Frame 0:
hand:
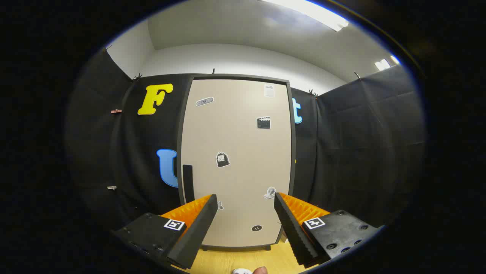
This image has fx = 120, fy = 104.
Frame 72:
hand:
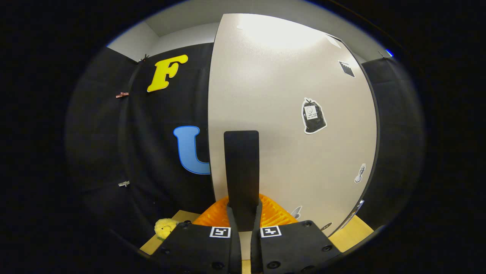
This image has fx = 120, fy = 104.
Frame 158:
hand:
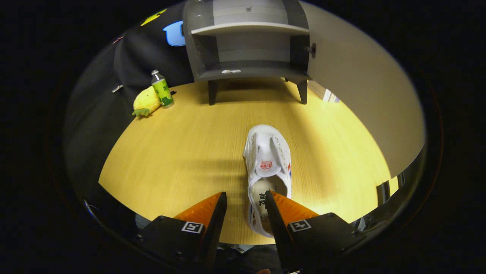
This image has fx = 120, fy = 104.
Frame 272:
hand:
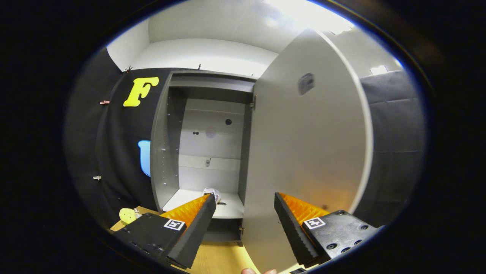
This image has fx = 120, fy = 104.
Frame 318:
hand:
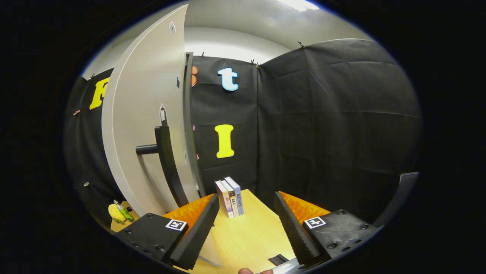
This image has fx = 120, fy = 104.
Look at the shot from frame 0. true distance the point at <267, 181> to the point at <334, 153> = 79 cm.
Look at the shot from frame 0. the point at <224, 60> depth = 92 cm.
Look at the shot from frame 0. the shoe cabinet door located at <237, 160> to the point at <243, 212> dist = 17 cm.
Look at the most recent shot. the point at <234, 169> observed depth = 105 cm.
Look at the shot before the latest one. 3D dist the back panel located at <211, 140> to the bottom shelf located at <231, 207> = 39 cm.
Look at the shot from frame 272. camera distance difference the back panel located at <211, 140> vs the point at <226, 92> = 16 cm.
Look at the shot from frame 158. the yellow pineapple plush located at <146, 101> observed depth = 37 cm.
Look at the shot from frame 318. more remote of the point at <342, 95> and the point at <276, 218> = The point at <276, 218>.
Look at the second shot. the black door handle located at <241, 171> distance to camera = 10 cm.
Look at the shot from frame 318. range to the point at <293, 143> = 77 cm.
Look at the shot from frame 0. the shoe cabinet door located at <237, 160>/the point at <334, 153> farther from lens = The point at <334, 153>.
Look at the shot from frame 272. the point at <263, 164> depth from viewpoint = 28 cm.
